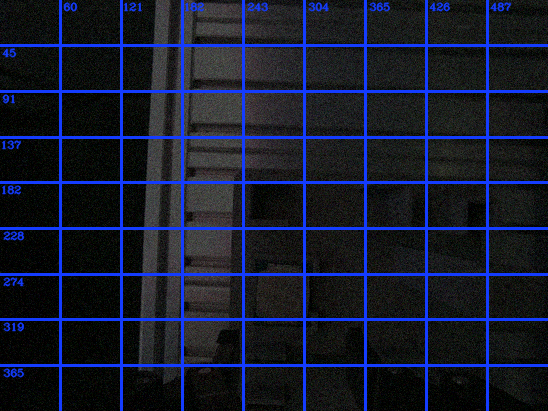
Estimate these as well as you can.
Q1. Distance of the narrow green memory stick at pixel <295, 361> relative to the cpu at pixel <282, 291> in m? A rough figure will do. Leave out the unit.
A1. 0.06

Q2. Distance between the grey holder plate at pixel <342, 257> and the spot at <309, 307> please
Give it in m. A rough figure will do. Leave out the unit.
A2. 0.05

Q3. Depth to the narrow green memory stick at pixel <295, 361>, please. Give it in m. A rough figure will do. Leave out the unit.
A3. 0.27

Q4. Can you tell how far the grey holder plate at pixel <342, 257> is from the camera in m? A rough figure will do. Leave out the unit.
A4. 0.30

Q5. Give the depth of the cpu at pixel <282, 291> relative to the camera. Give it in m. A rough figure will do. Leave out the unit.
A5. 0.28

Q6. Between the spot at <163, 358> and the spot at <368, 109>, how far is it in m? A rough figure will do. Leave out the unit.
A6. 0.29

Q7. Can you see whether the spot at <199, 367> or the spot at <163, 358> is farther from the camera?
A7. spot at <163, 358>

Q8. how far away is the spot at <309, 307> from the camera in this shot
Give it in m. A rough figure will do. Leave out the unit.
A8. 0.29

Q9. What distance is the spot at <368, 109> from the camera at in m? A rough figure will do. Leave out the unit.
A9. 0.31

